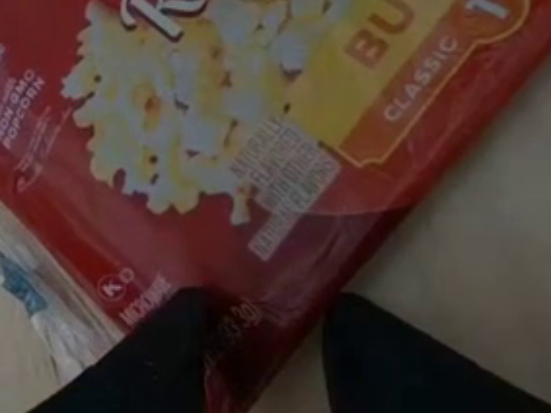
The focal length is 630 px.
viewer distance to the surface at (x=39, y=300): 11 cm
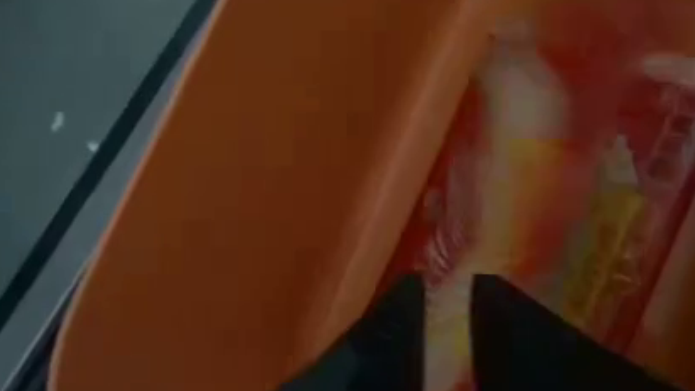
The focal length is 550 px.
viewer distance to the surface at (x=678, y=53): 22 cm
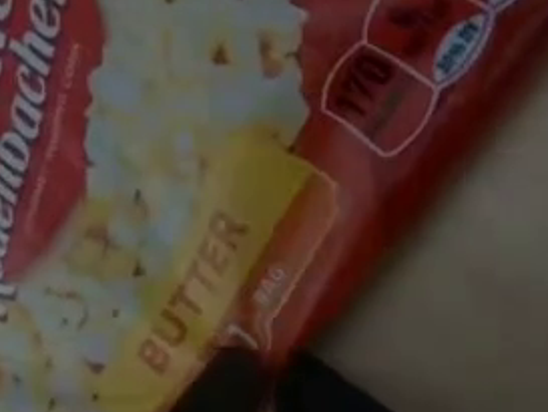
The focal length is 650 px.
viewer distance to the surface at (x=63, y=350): 12 cm
